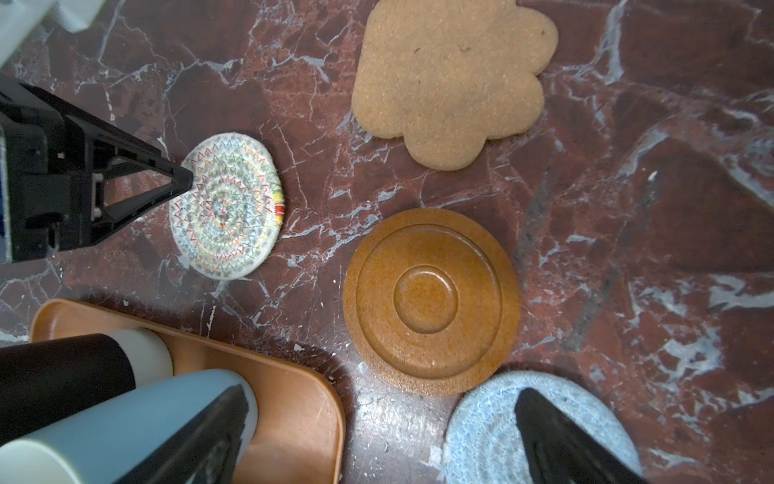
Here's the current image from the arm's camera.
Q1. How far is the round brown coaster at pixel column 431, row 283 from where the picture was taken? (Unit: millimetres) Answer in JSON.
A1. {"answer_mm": 174}

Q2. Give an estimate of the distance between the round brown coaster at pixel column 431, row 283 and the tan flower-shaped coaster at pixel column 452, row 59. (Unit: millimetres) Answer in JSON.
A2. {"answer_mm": 134}

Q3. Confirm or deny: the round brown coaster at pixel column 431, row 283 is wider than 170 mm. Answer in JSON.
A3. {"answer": false}

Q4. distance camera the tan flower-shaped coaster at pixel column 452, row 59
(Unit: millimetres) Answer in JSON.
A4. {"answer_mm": 174}

